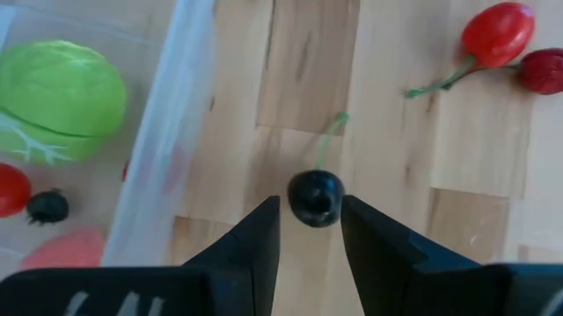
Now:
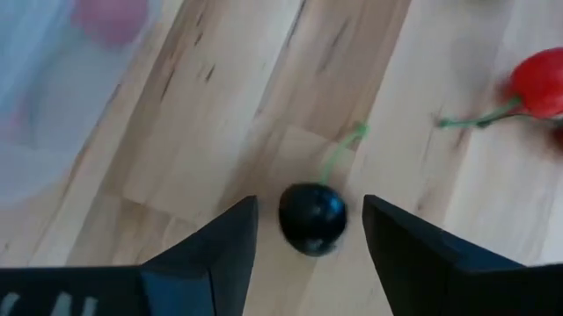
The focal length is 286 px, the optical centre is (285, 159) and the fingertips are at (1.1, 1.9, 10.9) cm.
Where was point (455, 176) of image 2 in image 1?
[433, 136]
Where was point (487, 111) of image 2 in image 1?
[450, 72]
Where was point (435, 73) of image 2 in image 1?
[395, 52]
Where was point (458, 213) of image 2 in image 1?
[442, 167]
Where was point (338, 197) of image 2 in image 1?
[332, 177]
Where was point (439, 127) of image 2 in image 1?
[410, 98]
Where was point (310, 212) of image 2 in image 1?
[311, 194]
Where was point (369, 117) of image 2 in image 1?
[347, 105]
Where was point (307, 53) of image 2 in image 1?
[284, 67]
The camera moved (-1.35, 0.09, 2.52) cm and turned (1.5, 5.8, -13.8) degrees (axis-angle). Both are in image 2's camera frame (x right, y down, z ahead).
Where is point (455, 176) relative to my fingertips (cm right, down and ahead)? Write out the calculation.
In image 1: (433, 136)
Lens distortion: small
With the camera's turn undone = (433, 136) rotated by (-1.5, -5.8, 13.8) degrees = (398, 175)
Disparity in x = 398 - 455 = -57 px
Pixels from centre = 398 - 285 = 113 px
Depth = (focal length * move right - pixels from centre * move ahead) / disparity = (286 * (-1.35) - 113 * 2.52) / (-57) = (-386.1 - 284.76) / (-57) = -670.86 / (-57) = 11.8 cm
Right of the camera = (x - centre x) * depth / focal length = (455 - 285) * 11.8 / 286 = 7.0 cm
Down from the camera = (y - centre y) * depth / focal length = (176 - 159) * 11.8 / 286 = 0.7 cm
Offset = (right, down, depth) - fingertips = (7.0, 0.7, 11.8) - (1.1, 1.9, 10.9) = (5.9, -1.2, 0.9) cm
Would the fingertips close on that exact spot? no
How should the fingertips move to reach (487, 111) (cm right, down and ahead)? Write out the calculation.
In image 1: (450, 72)
Lens distortion: small
With the camera's turn undone = (450, 72) rotated by (-1.5, -5.8, 13.8) degrees = (427, 120)
Disparity in x = 427 - 487 = -60 px
Pixels from centre = 427 - 285 = 142 px
Depth = (focal length * move right - pixels from centre * move ahead) / disparity = (286 * (-1.35) - 142 * 2.52) / (-60) = (-386.1 - 357.84) / (-60) = -743.94 / (-60) = 12.4 cm
Right of the camera = (x - centre x) * depth / focal length = (487 - 285) * 12.4 / 286 = 8.8 cm
Down from the camera = (y - centre y) * depth / focal length = (111 - 159) * 12.4 / 286 = -2.1 cm
Offset = (right, down, depth) - fingertips = (8.8, -2.1, 12.4) - (1.1, 1.9, 10.9) = (7.7, -4.0, 1.5) cm
Would the fingertips close on that exact spot? no
